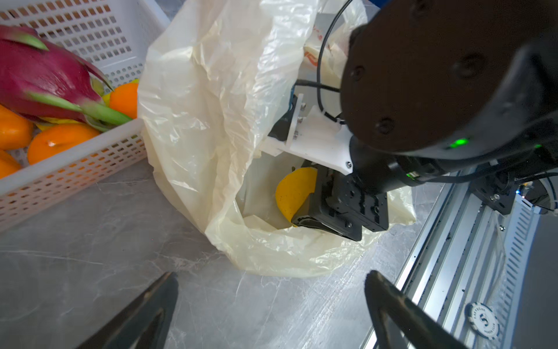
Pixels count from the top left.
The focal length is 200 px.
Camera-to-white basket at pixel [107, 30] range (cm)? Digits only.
31.7
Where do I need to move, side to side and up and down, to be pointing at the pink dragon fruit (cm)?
23.9 left, 7.5 up
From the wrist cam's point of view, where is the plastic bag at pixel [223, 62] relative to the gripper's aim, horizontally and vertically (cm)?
3.1 left, 9.0 up
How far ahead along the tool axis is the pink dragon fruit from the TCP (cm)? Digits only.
16.0
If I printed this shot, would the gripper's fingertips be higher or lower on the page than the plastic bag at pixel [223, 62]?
lower
